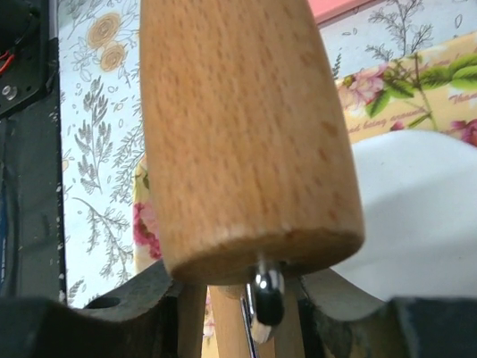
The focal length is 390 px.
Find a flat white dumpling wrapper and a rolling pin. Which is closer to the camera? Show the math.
Flat white dumpling wrapper: at (439, 214), depth ≈ 18.0 cm
Rolling pin: at (243, 116), depth ≈ 7.2 cm
Comparison: 7.2 < 18.0
Closer: rolling pin
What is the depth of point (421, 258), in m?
0.178
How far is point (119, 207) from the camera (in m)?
0.276
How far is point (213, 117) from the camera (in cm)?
7.3
